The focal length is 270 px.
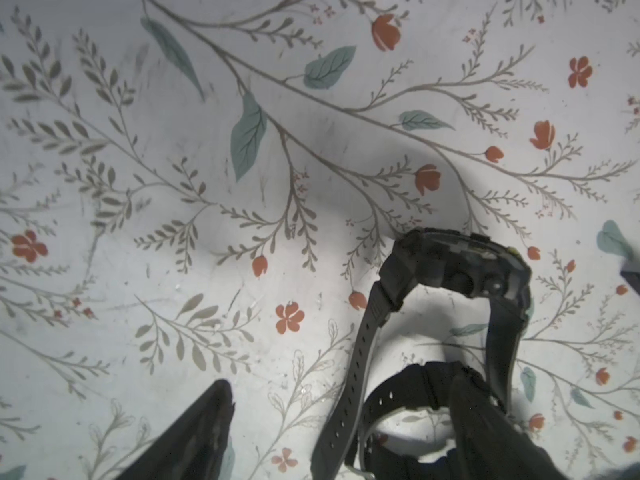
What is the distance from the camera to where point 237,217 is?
0.143 meters

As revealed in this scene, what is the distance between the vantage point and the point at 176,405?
0.494 feet

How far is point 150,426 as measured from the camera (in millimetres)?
151

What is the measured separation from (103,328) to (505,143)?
23.6 centimetres

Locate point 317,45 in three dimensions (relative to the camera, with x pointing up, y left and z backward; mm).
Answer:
(93, 1, -137)

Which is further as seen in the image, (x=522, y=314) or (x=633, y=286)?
(x=633, y=286)

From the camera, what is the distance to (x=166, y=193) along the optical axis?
14.0cm

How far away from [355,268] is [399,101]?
0.088 meters

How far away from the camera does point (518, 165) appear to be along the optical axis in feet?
0.489

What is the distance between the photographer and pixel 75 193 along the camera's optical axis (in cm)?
13.8

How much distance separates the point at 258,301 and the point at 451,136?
13.6 cm

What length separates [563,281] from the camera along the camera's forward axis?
0.158 meters

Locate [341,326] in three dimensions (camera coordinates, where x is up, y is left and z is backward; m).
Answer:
(-0.046, -0.013, -0.152)

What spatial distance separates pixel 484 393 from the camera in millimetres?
124

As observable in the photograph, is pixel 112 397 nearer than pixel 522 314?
No

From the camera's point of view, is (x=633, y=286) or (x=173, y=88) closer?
(x=173, y=88)

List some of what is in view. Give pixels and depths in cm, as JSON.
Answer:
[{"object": "black watch", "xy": [457, 266], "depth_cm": 10.3}]

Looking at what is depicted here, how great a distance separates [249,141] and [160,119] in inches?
1.67
